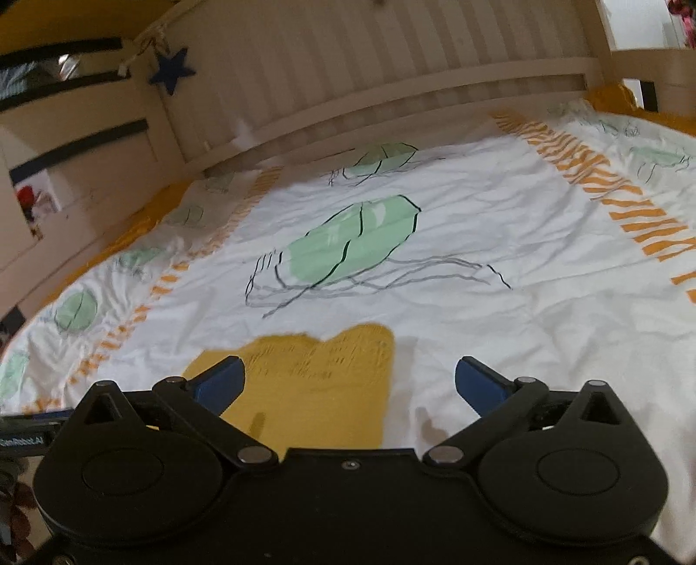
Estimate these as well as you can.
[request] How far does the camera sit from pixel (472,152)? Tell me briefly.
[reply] 666 mm or so.
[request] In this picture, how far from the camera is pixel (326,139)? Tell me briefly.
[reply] Roughly 1155 mm from the viewpoint.
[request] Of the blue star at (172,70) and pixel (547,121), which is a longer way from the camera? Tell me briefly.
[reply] The blue star at (172,70), by depth.
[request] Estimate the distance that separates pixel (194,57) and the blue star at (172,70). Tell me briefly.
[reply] approx 113 mm
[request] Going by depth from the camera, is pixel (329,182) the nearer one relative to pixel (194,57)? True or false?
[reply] true
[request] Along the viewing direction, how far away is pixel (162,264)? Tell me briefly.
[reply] Depth: 705 mm.
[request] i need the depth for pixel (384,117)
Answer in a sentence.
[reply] I'd estimate 1085 mm.
